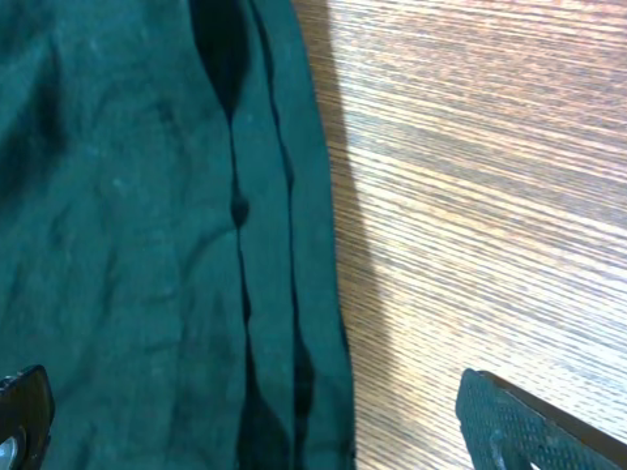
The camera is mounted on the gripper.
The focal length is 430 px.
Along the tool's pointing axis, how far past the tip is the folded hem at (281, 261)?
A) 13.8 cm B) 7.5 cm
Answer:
B) 7.5 cm
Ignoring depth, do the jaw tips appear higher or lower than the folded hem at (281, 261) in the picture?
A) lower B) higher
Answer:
A) lower
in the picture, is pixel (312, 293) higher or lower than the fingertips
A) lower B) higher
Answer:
B) higher
